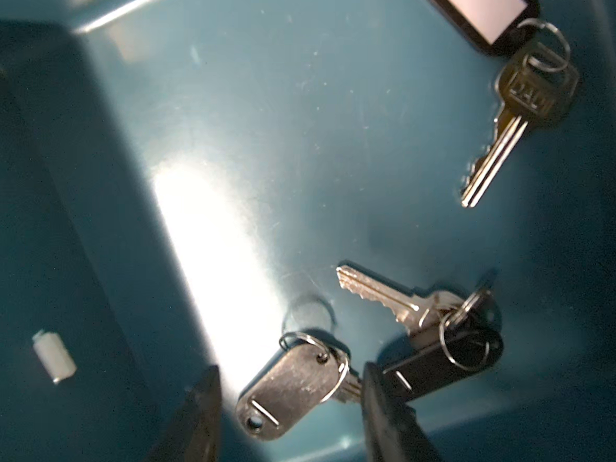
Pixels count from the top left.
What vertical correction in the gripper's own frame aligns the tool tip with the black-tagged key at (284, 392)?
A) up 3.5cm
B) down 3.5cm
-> B) down 3.5cm
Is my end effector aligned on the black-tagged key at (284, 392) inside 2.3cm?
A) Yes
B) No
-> B) No
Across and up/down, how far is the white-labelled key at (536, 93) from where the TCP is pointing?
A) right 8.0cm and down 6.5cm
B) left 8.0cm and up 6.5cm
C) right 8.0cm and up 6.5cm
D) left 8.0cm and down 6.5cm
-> C) right 8.0cm and up 6.5cm
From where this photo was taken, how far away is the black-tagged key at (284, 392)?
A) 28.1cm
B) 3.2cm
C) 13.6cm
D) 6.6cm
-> C) 13.6cm
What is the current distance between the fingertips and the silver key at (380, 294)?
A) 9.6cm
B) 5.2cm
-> B) 5.2cm
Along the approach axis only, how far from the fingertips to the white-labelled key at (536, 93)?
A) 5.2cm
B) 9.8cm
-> A) 5.2cm
